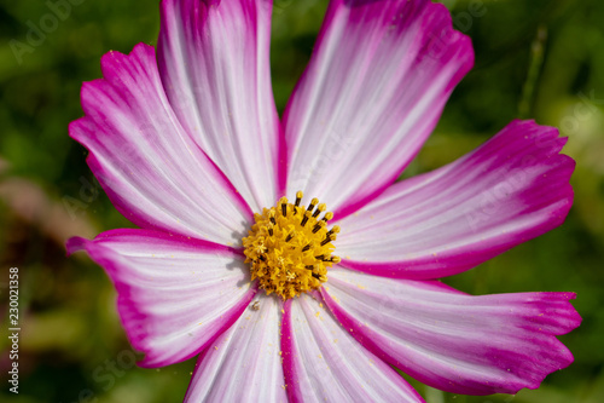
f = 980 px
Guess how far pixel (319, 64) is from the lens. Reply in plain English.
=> 5.4 inches.
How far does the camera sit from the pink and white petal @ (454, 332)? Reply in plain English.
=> That's 5.0 inches.
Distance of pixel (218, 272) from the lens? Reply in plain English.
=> Maybe 5.0 inches.
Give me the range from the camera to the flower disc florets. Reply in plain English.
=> 5.2 inches, roughly.
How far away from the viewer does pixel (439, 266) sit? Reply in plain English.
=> I'd say 5.2 inches.
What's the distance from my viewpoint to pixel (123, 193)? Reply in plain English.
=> Maybe 4.7 inches.
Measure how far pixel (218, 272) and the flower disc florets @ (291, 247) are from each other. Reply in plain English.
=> Close to 0.5 inches.
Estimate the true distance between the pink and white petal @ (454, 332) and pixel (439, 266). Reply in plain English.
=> It's about 0.4 inches.
